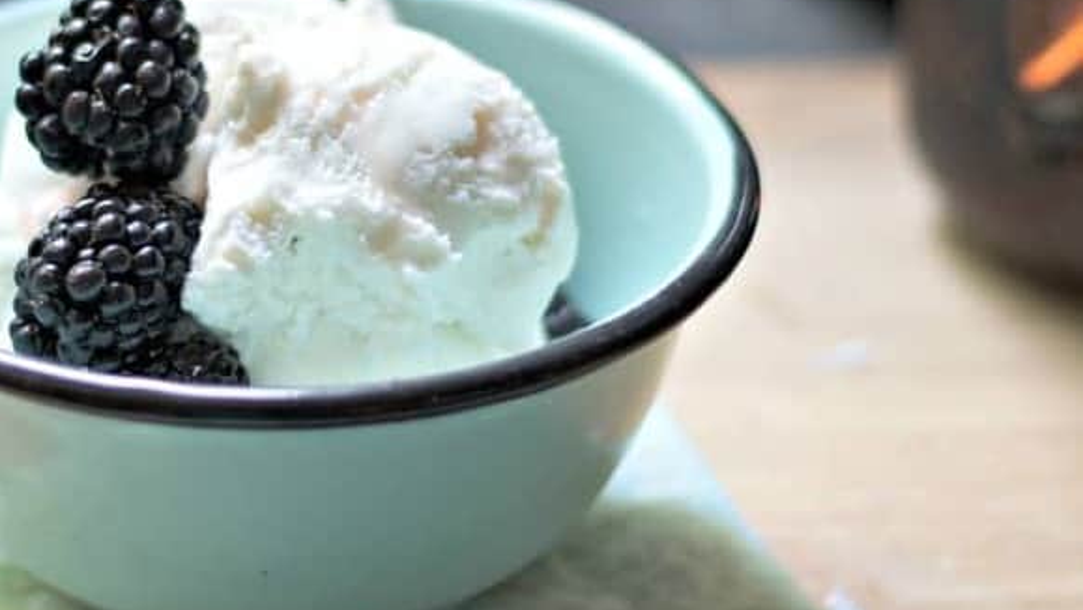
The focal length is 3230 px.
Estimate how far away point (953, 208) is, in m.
0.556
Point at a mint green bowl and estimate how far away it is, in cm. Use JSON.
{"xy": [279, 459], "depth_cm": 39.1}
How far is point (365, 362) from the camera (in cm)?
41.9
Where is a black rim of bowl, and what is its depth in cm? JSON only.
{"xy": [260, 399], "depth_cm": 38.3}
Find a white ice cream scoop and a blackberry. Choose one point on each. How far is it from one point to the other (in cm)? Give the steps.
White ice cream scoop: pixel (376, 208), depth ~ 41.4 cm
Blackberry: pixel (115, 85), depth ~ 41.1 cm
Gap in the image plane ~ 3.7 cm
Depth gap = 41.4 - 41.1 = 0.3 cm
Straight-line distance = sqrt(gap in the image plane**2 + depth gap**2) = sqrt(3.7**2 + 0.3**2) = 3.7 cm
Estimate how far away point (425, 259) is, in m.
0.415
